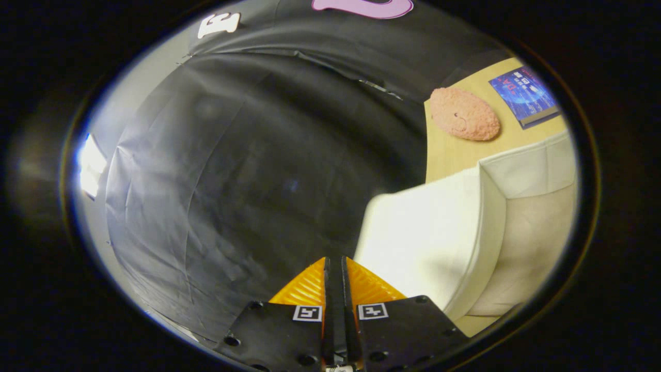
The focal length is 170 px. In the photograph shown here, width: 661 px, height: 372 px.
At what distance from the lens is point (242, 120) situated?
0.425 meters

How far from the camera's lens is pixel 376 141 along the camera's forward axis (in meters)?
0.536

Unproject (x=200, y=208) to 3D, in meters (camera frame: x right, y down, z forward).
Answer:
(-0.383, 0.052, 0.372)

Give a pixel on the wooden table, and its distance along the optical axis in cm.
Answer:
(449, 155), 36.1 cm

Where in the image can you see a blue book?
[524,95]

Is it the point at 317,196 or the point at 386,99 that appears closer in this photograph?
the point at 317,196

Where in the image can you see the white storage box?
(439, 227)

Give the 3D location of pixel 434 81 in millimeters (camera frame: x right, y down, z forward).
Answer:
(379, -487, 423)

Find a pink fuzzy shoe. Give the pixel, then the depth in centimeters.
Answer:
[463, 113], 22.3 centimeters

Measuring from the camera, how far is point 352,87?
0.521m

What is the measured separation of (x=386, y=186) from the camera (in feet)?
1.694

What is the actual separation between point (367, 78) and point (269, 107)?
1.344ft

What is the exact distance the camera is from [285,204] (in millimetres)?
438

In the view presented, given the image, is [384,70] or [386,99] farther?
[386,99]

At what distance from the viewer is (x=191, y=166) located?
1.221ft

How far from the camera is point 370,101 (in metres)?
0.538

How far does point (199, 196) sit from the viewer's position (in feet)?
1.228

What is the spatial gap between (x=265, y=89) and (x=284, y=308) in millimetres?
650

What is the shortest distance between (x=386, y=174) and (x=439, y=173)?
17.7 centimetres

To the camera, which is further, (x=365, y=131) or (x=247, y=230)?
(x=365, y=131)

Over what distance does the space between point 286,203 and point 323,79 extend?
0.521 m
